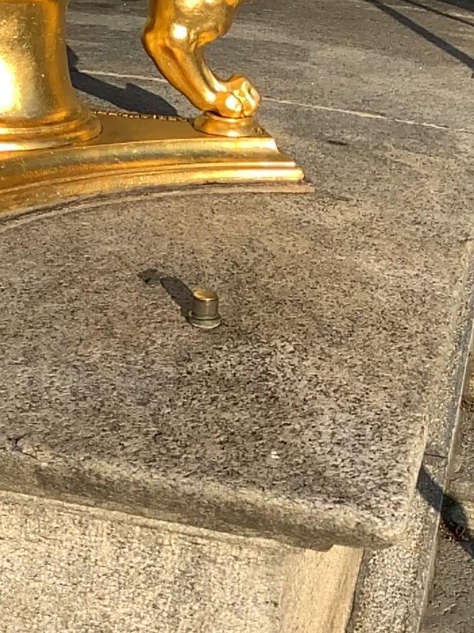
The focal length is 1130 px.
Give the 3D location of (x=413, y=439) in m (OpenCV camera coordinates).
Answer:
(0.17, 0.12, 1.07)

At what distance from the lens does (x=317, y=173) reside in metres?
1.83

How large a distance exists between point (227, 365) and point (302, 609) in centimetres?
31

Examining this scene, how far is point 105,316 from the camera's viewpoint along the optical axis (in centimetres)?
125

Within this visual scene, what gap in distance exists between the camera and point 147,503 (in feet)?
3.31

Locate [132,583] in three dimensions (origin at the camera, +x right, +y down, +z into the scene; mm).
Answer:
(-110, 281, 1189)

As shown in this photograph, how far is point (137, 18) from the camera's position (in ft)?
9.14

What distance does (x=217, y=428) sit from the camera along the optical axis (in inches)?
41.3

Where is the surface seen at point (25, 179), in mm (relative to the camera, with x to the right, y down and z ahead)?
(-281, -183, 1531)

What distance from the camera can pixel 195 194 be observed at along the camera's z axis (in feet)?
5.49

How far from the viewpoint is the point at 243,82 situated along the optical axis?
2350mm

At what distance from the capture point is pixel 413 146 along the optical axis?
205cm

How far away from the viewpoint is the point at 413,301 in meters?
1.34
